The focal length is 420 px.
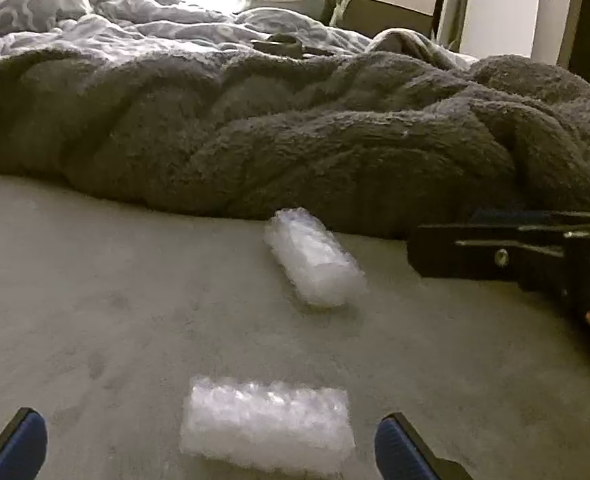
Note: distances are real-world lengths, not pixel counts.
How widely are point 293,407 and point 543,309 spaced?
23.0 centimetres

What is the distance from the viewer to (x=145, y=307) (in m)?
0.203

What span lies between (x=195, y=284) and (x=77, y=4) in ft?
4.350

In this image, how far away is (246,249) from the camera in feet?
0.844

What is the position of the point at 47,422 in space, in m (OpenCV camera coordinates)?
(-0.100, 0.074, 0.136)

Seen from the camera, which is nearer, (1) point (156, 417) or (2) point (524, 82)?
(1) point (156, 417)

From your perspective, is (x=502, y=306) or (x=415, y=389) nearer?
(x=415, y=389)

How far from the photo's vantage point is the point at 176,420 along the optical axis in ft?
0.503

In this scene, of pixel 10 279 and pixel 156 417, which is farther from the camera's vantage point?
pixel 10 279

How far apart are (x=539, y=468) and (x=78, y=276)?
27.5 cm

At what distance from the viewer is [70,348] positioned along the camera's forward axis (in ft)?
0.559

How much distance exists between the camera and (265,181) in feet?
0.889

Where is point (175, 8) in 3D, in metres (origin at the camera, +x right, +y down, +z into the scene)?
(-0.328, -0.738, 1.122)

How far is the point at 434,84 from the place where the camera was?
37.0 centimetres

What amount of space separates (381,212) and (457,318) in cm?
8.6

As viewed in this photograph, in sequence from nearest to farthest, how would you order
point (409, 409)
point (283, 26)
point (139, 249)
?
point (409, 409) < point (139, 249) < point (283, 26)

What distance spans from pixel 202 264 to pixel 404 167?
0.145 metres

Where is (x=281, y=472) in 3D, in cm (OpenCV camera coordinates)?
(-0.2, 9.0, 14.5)

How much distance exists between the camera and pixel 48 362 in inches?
6.32

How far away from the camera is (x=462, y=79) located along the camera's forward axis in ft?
1.201

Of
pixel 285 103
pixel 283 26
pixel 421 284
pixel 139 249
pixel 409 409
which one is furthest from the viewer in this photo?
pixel 283 26

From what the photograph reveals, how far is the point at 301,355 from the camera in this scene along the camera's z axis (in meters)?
0.198

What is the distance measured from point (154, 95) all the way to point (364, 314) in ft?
0.674
